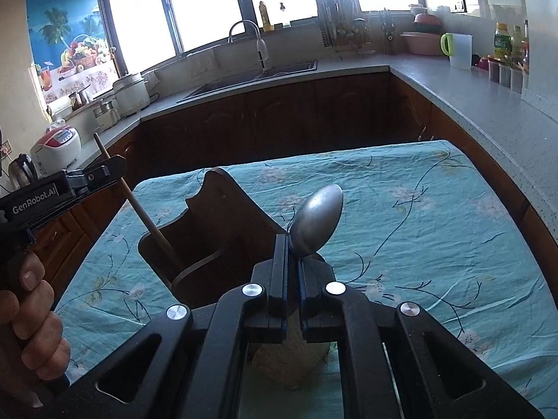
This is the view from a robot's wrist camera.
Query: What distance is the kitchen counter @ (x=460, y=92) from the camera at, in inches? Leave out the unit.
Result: 21.2
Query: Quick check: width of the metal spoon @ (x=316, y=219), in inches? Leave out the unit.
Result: 0.7
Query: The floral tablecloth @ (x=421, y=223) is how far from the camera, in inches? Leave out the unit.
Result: 11.6
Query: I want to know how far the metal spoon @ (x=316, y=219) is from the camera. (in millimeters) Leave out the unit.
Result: 101
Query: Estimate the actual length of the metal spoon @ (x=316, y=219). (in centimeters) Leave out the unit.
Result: 3.7
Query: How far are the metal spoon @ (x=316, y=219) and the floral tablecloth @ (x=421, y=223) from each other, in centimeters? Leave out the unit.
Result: 26.4
